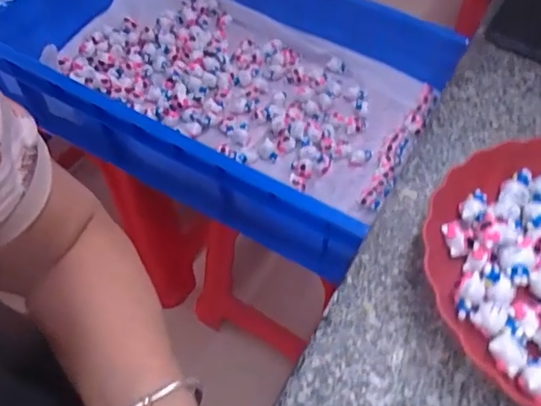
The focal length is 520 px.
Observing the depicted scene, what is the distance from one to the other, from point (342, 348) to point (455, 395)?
0.084 m

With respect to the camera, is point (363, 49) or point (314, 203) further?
point (363, 49)

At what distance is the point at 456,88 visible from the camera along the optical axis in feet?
1.783

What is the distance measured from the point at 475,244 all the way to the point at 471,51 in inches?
11.14

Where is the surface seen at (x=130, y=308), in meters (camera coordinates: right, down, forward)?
(-0.086, 0.065, 0.335)

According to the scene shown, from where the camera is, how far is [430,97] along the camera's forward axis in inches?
31.15

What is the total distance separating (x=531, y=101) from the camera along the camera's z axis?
52.2cm

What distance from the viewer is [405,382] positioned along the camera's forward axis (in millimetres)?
358

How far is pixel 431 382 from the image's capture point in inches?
14.06

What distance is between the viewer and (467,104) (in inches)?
20.76

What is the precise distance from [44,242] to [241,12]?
70.3 cm

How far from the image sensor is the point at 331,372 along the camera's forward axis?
1.194 ft

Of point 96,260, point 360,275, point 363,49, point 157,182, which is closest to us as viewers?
point 96,260

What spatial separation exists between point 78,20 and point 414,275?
2.480 ft

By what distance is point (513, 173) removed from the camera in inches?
16.96

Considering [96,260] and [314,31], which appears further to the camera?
[314,31]

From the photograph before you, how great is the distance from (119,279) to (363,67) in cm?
65.6

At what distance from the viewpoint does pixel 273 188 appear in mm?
599

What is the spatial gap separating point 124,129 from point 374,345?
1.518ft

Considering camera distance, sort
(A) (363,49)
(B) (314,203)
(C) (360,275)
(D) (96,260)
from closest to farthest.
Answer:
(D) (96,260) < (C) (360,275) < (B) (314,203) < (A) (363,49)

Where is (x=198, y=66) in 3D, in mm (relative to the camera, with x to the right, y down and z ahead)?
(-113, -217, 842)

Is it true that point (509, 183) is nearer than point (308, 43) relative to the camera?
Yes

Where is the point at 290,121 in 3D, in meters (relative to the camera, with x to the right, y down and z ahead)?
(0.031, -0.121, 0.774)
